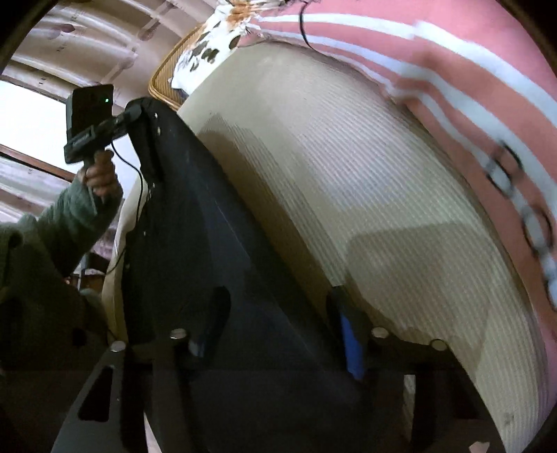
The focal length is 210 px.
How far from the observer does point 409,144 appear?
9.9 cm

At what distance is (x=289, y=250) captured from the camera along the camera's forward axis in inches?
5.29

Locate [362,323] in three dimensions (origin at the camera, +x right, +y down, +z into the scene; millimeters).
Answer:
(34, 35, 77)

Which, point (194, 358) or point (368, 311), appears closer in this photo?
point (194, 358)

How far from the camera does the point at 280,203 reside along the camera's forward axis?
149 mm

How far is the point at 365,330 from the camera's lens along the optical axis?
7.3 cm

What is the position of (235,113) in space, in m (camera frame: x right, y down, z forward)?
(-0.054, -0.157, 0.238)

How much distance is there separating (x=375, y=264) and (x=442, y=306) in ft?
0.135

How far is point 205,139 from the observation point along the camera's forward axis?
26.8 cm

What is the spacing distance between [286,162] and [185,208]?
135 millimetres

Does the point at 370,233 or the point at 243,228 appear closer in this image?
the point at 370,233

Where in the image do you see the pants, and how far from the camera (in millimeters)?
(209, 244), 180 millimeters

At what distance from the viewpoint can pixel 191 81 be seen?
481 millimetres

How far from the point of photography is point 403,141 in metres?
0.101

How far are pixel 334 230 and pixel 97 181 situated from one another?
33.1 centimetres

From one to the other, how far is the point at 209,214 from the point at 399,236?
0.522 ft

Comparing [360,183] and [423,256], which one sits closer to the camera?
[423,256]

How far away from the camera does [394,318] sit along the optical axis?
87 mm
